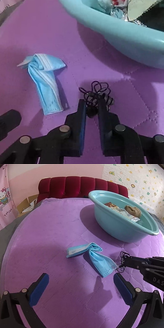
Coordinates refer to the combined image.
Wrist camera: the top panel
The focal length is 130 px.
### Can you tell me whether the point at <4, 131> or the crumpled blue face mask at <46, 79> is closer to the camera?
The point at <4, 131>.

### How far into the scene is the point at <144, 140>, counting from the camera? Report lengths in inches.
Approx. 2.8 in.

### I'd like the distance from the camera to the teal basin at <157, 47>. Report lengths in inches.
Approx. 2.3 in.

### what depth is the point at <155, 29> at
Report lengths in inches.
Approx. 5.0 in.

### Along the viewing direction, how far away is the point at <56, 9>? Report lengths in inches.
Approx. 9.8 in.

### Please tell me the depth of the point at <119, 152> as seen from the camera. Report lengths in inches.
Approx. 2.7 in.

